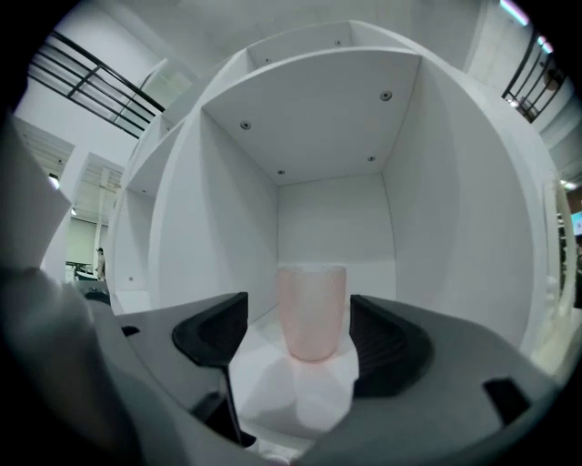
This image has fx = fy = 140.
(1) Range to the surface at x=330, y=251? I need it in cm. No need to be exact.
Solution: The camera is 28 centimeters from the surface at x=330, y=251.
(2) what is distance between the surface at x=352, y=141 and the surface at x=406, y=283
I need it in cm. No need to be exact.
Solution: Around 25 centimeters, point to point.
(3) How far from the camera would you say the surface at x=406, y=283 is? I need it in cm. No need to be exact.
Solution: Its depth is about 19 centimeters.
